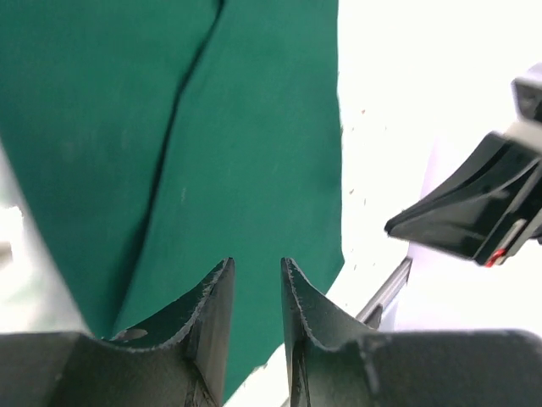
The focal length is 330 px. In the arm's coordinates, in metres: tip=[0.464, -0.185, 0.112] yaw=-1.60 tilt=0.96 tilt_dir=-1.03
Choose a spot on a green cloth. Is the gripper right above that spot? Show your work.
Green cloth: at (170, 131)
Where the gripper would land: (142, 206)
Error right in the image ~ 0.025 m
Error up in the image ~ 0.044 m
Image right, in the arm's axes = (cos(yaw), sin(yaw)) = (cos(-1.60), sin(-1.60)) = (-0.029, -1.000)
Image up, in the arm's axes = (-sin(yaw), cos(yaw)) = (1.000, -0.029)
Move = error right * image right + error up * image up = 0.025 * (-0.029, -1.000) + 0.044 * (1.000, -0.029) = (0.043, -0.026) m
Goal = tip + move = (0.464, -0.185) + (0.043, -0.026) = (0.507, -0.211) m
Distance to move = sqrt(0.043**2 + (-0.026)**2) = 0.050 m
Lined up (within 0.02 m)? 0.050 >= 0.02, so no
